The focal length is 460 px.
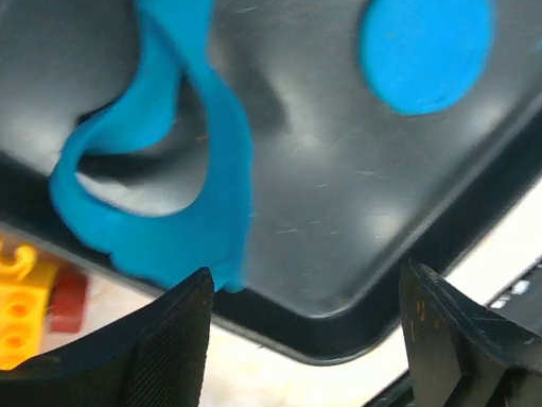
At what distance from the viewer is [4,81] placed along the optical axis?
176 mm

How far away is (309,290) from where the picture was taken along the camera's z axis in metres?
0.25

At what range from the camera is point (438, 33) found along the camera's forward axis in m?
0.20

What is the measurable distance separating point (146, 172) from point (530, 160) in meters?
0.19

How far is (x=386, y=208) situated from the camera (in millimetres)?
238

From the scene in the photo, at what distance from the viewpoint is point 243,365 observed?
265mm

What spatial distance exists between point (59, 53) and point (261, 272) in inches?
5.17

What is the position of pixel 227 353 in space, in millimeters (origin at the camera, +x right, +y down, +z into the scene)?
(-24, 84, 259)

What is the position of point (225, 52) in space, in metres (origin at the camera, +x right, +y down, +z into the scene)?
(-0.018, -0.060, 0.187)

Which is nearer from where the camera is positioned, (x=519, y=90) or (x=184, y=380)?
(x=184, y=380)

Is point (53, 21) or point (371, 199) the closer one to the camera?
point (53, 21)

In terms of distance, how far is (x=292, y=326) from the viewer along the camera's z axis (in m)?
0.25

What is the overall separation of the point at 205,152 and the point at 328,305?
115 millimetres

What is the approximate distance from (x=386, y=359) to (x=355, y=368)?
2.2 cm

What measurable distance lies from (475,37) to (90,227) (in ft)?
0.61

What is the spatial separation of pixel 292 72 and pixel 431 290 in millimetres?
116

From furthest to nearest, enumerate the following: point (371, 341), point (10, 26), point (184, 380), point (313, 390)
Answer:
point (313, 390) > point (371, 341) > point (10, 26) > point (184, 380)

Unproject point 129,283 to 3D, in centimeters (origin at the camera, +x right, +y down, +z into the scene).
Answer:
(-5.9, 3.4, 19.7)

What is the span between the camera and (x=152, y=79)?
182 mm

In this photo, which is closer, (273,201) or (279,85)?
(279,85)

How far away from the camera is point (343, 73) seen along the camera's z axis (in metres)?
0.20

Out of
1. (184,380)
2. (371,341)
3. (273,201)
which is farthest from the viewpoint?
(371,341)

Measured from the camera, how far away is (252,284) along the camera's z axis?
0.24m
